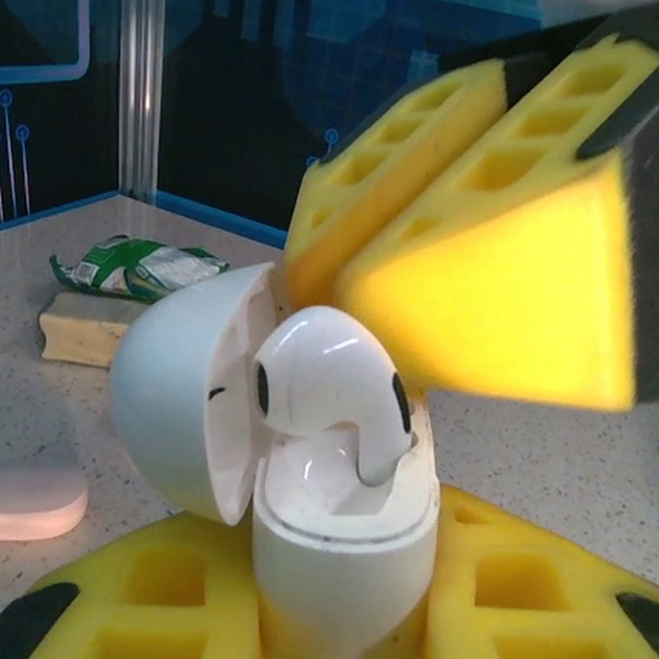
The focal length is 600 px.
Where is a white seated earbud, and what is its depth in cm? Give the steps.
Pixel: (324, 374)
Edges: (263, 344), (410, 430)
Apparent size = sqrt((410 - 263)^2 + (430 - 344)^2) = 170 px
Real size: about 1.9 cm
Distance = focal length * real size / apparent size = 600 * 1.9 / 170 = 6.7 cm
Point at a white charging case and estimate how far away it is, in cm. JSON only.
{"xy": [344, 548], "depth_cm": 5.6}
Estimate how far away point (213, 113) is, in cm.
77.5
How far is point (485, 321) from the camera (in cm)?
7.4
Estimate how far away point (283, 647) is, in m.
0.063
